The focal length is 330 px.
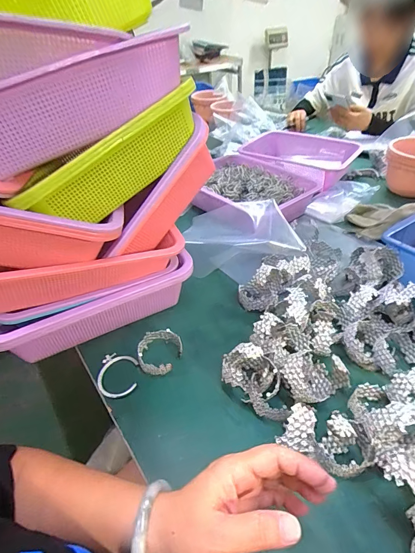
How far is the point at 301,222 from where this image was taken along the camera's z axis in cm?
76.7

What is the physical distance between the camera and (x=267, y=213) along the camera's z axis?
0.64 meters

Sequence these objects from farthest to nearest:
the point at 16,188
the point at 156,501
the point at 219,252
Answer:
the point at 219,252 → the point at 16,188 → the point at 156,501

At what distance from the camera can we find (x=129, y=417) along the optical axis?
407mm

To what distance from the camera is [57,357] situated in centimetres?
135.6

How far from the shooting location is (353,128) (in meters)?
1.12

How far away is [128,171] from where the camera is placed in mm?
396

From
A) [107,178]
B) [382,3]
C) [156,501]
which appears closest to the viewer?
[156,501]

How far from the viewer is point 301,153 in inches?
41.29

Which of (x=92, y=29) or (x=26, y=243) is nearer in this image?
(x=92, y=29)

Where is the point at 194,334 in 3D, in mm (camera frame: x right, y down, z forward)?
(-20, 90, 509)

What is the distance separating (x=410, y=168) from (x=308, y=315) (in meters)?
0.54

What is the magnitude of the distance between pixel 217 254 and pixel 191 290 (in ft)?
0.35

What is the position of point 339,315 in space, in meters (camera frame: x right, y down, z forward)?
(0.200, 0.059, 0.495)

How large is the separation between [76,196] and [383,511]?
459 mm

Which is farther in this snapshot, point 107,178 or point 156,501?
point 107,178

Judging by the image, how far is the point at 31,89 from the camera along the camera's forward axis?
0.30 meters

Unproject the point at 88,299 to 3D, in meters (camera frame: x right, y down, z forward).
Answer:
(-0.162, 0.031, 0.445)

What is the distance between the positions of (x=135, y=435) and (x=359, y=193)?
2.293 ft

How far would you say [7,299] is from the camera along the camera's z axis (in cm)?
40.4

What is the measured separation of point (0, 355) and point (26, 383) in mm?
153

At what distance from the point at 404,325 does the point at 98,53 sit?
515mm

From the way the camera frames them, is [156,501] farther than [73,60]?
No
